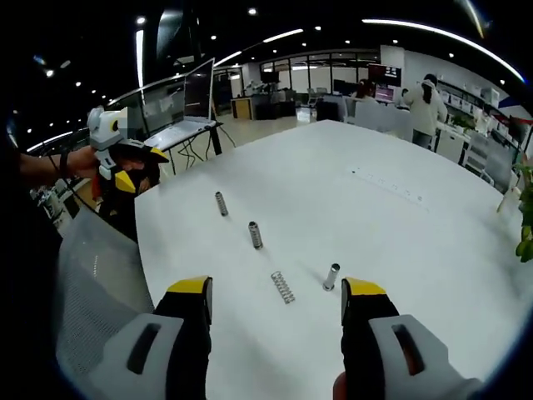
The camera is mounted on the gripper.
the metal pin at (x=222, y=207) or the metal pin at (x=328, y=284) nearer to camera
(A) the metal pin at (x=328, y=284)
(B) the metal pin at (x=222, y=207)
(A)

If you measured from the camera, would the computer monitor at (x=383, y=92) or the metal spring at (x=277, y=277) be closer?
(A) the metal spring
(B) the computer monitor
(A)

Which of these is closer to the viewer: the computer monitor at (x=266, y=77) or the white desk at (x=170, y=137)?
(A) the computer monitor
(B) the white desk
(B)

